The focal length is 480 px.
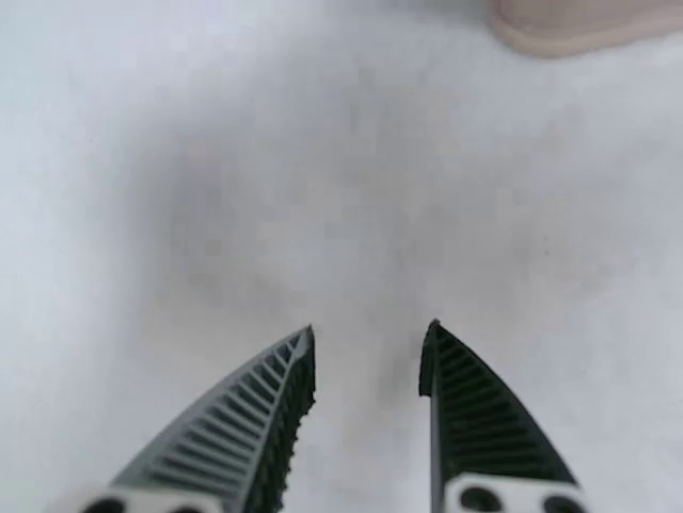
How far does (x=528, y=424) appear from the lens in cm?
8.9

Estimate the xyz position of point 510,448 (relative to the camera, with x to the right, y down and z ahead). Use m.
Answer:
(0.030, 0.033, 0.085)

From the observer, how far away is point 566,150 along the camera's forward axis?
0.541 ft

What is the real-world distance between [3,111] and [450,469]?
28.0 cm

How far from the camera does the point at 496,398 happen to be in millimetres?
97

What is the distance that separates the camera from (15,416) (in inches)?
9.02

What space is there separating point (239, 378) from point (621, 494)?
0.125 metres

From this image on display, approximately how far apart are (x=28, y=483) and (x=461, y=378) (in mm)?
223

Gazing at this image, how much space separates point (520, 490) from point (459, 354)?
42 millimetres

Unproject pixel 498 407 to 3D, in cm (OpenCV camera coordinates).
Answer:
(3.1, 2.9, 9.5)

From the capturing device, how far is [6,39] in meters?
0.256

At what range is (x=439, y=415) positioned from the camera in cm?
9.6

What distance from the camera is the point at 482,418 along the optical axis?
0.093 m

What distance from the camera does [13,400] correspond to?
231mm

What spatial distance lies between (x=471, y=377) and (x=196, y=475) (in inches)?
2.29

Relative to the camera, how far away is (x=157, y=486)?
0.261 ft

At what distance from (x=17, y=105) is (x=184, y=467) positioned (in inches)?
9.64

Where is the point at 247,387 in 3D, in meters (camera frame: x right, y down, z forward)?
(-0.021, 0.029, 0.105)
